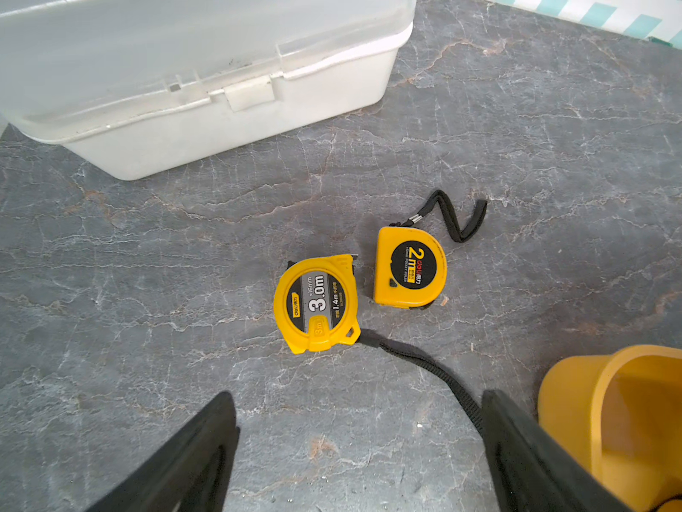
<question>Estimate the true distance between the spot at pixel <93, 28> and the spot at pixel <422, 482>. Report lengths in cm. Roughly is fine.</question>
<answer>31</answer>
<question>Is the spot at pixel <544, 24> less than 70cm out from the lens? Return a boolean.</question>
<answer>true</answer>
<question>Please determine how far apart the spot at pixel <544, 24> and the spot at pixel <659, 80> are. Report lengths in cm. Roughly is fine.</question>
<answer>14</answer>
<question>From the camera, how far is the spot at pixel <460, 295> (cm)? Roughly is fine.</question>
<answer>23</answer>
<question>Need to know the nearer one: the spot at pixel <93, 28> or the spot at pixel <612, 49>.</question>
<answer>spot at pixel <93, 28></answer>
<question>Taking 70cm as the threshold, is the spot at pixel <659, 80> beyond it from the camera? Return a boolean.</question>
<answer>false</answer>
